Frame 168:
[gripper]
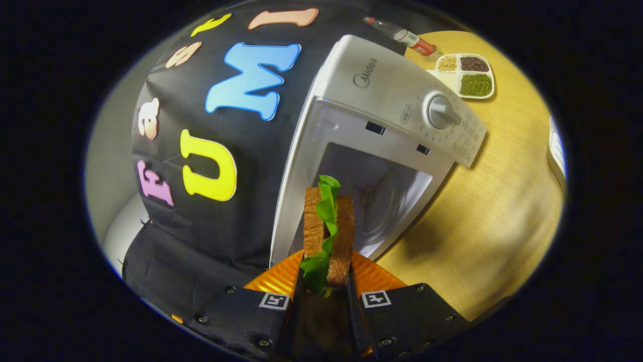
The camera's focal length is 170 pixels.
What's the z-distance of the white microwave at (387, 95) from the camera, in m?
0.104 m.

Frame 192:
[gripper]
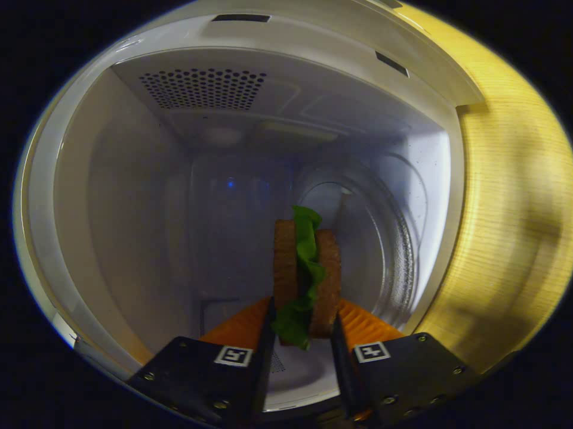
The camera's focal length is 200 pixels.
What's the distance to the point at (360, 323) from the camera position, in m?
0.080 m.

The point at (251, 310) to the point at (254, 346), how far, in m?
0.039 m.

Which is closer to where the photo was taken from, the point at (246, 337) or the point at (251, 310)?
The point at (246, 337).

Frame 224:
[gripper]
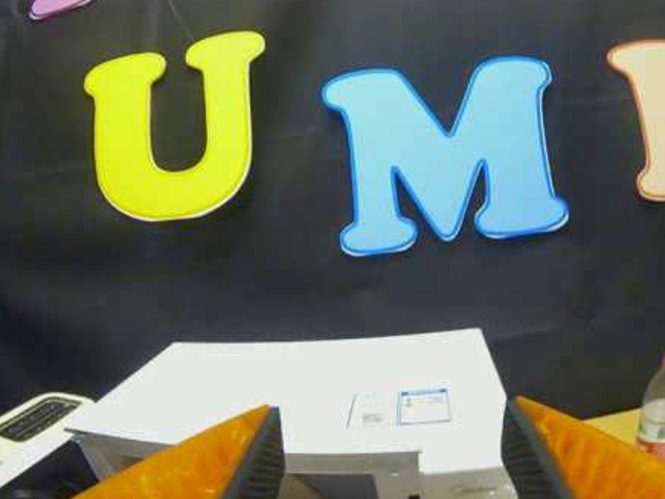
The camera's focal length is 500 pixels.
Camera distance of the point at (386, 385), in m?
0.471 m.

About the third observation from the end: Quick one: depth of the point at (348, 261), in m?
0.104 m.

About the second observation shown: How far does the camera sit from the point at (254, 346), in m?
0.062 m.

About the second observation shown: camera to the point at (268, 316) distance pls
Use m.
0.095 m.

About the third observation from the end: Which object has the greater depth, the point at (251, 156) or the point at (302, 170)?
The point at (251, 156).

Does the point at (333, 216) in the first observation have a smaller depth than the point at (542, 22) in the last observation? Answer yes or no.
Yes.

